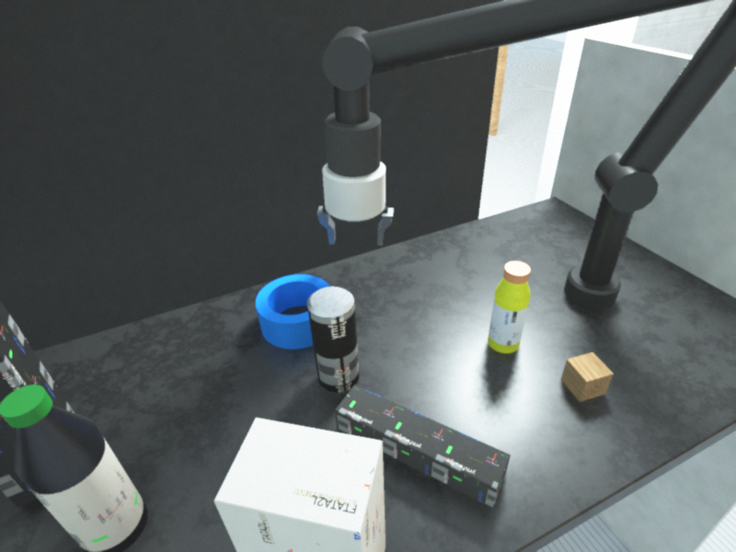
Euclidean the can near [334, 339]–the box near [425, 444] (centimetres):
15
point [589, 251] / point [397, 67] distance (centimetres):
37
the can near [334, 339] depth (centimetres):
53
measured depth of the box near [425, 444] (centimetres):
49
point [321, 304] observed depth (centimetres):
52
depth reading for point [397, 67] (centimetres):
54
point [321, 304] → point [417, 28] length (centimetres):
32
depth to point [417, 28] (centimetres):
51
